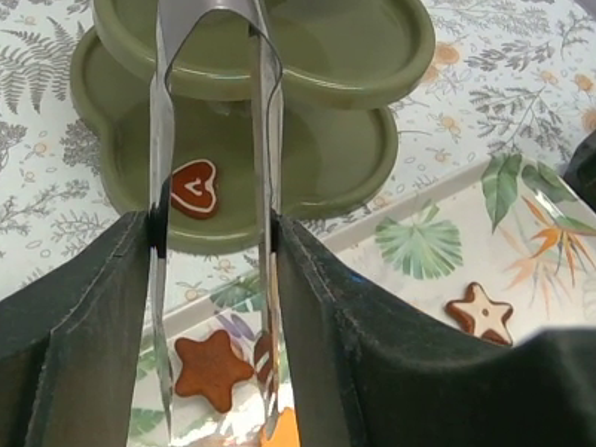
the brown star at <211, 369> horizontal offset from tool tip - 0.3 cm left
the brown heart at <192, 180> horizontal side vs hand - Left
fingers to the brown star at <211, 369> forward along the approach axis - 4.9 cm
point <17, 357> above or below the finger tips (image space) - Below
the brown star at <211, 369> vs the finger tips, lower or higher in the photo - Lower
